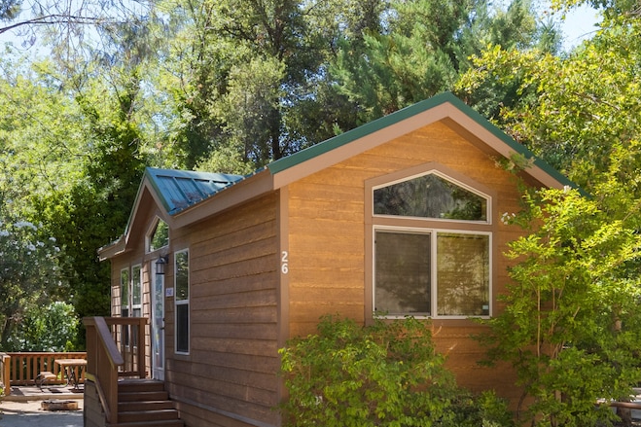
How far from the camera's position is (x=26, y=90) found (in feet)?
106

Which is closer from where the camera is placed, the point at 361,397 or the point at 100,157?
the point at 361,397

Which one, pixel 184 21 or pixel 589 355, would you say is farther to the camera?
pixel 184 21

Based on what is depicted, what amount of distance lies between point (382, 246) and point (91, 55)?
10.6 meters

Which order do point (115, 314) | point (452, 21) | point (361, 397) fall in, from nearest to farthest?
point (361, 397)
point (115, 314)
point (452, 21)

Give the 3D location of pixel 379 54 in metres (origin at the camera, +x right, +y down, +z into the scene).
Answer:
(1.72, -4.53, 23.15)

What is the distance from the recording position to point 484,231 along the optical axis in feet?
29.2

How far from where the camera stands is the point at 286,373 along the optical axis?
761 centimetres

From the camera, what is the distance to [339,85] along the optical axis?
25.0 m

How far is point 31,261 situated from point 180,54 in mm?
16477

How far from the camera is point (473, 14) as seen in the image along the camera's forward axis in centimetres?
2521

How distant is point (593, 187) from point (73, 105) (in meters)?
24.3

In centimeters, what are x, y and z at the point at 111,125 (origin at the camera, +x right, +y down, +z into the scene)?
(-555, -230, 2148)

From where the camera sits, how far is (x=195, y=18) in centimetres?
2819

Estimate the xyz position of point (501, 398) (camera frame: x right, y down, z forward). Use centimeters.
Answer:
(197, 200, 845)

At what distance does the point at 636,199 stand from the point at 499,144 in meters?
2.93

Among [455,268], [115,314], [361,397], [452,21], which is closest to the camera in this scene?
[361,397]

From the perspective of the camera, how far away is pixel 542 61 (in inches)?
491

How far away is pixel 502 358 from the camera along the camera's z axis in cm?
825

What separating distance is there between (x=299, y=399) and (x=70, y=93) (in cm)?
2505

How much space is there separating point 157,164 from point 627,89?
19604mm

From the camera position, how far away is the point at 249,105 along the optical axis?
83.8 feet

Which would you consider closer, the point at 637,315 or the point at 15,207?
the point at 637,315
